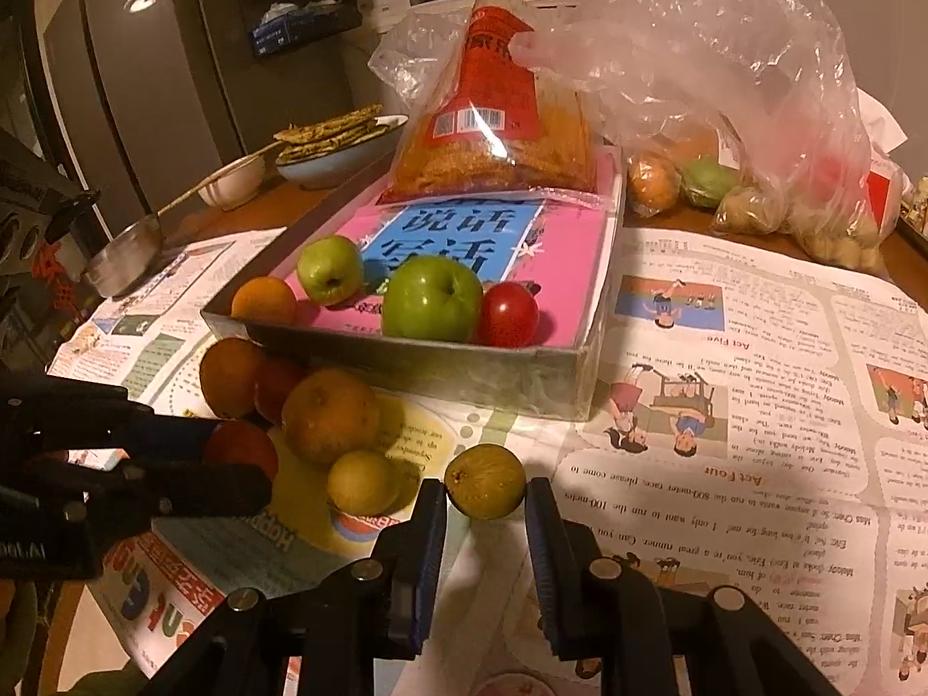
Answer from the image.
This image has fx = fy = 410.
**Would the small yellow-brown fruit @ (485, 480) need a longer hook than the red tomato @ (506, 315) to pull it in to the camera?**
No.

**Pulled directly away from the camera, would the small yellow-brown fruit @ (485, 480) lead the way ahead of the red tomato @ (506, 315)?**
No.

